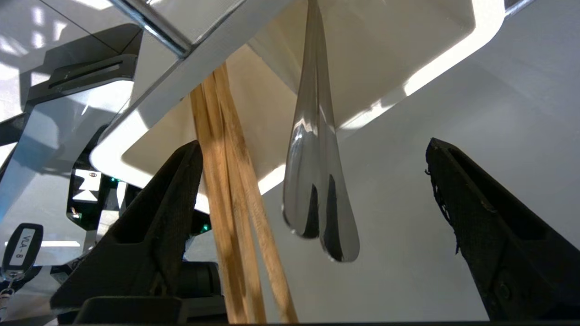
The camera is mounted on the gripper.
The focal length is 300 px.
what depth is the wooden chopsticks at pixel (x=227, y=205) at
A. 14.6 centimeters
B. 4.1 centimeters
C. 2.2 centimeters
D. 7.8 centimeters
A
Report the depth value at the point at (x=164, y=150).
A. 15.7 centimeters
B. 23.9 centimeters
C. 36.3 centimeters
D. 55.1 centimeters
A
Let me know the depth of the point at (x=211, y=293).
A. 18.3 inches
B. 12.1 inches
A
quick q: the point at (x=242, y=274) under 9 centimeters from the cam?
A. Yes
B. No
B
